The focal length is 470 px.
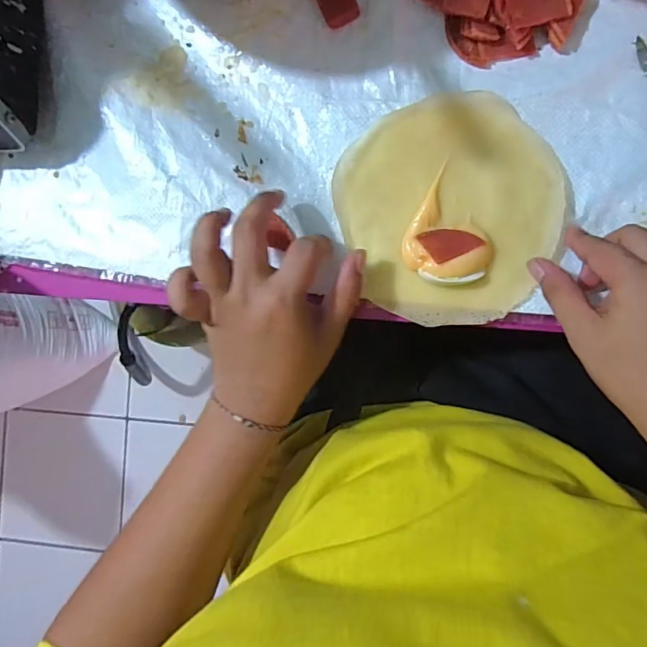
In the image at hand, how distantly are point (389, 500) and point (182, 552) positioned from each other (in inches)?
6.01

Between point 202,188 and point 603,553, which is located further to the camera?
point 202,188

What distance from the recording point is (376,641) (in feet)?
0.725

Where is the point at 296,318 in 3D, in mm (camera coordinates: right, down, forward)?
(-17, -6, 314)

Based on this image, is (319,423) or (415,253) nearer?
(415,253)

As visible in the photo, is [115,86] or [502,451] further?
[115,86]

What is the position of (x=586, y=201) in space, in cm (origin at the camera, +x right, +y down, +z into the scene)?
(19.6, -9.2, 32.6)

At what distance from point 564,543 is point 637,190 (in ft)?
0.801

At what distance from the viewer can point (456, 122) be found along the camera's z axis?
12.98 inches

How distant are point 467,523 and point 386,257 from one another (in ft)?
0.609

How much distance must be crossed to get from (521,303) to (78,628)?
0.373m

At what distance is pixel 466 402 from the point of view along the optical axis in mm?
409

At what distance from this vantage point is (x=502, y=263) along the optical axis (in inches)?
13.41

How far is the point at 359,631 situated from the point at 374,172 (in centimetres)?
27.8

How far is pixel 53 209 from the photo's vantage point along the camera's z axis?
39.8 cm

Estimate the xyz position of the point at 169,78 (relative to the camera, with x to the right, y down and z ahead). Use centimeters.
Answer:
(-12.6, -20.3, 37.7)

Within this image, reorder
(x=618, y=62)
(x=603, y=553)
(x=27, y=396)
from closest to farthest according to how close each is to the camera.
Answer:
(x=603, y=553) → (x=618, y=62) → (x=27, y=396)

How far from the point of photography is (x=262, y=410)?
0.338 metres

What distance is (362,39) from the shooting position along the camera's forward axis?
13.46 inches

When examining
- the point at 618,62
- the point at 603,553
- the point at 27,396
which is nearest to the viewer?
the point at 603,553

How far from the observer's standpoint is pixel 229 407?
1.123 ft

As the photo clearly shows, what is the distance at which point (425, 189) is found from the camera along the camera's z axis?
1.131 feet

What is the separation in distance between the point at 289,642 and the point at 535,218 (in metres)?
0.295
